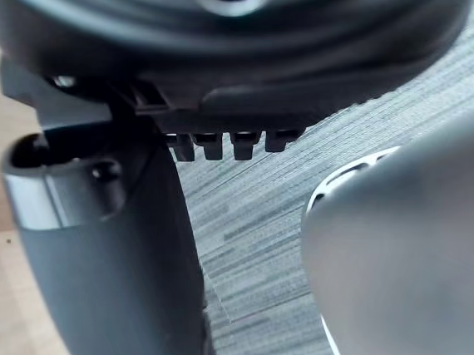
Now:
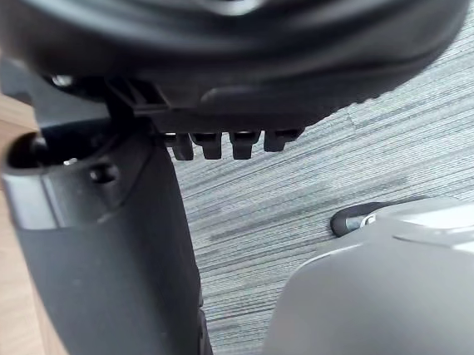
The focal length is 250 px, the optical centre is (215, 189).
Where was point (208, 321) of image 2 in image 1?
[238, 319]
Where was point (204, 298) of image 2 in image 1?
[227, 297]
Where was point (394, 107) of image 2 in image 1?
hidden
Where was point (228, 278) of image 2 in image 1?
[248, 274]
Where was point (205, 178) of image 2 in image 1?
[208, 179]
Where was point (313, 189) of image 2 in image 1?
[317, 169]
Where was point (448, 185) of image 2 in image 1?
hidden
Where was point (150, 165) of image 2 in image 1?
on the gripper
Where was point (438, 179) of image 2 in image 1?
hidden
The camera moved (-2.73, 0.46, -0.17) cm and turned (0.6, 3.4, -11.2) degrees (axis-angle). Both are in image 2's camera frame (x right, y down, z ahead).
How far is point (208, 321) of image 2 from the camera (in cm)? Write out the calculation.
In image 1: (238, 319)
Lens distortion: small
Without the rotation = (238, 319) rotated by (-0.6, -3.4, 11.2) degrees = (197, 323)
Disparity in x = 197 − 208 = -11 px
Pixels from centre = 197 − 215 = -18 px
Depth = (focal length × move right − pixels from centre × move ahead) / disparity = (250 × (-2.73) − (-18) × (-0.17)) / (-11) = (-682.5 − 3.06) / (-11) = -685.56 / (-11) = 62.3 cm
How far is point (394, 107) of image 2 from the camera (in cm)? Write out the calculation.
In image 1: hidden, so can't triangulate
Depth ≈ 50.0 cm
